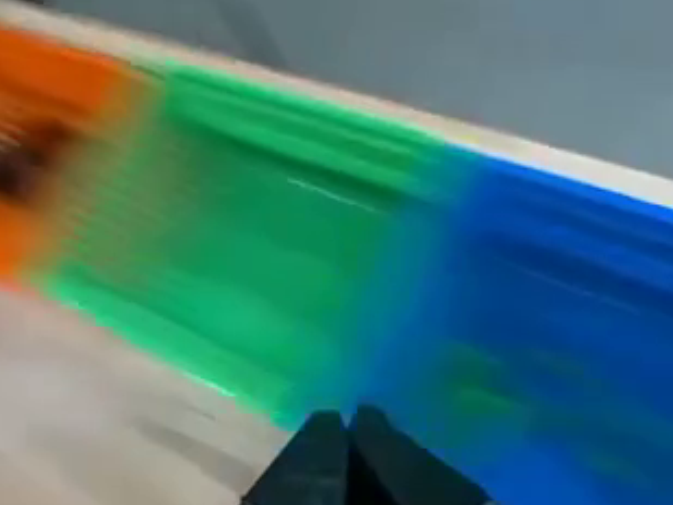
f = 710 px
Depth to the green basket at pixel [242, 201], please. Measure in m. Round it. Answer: about 0.34 m
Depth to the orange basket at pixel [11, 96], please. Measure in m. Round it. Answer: about 0.41 m
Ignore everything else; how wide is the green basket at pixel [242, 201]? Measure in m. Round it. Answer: about 0.12 m
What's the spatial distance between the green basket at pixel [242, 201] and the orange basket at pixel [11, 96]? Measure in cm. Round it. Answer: about 17 cm
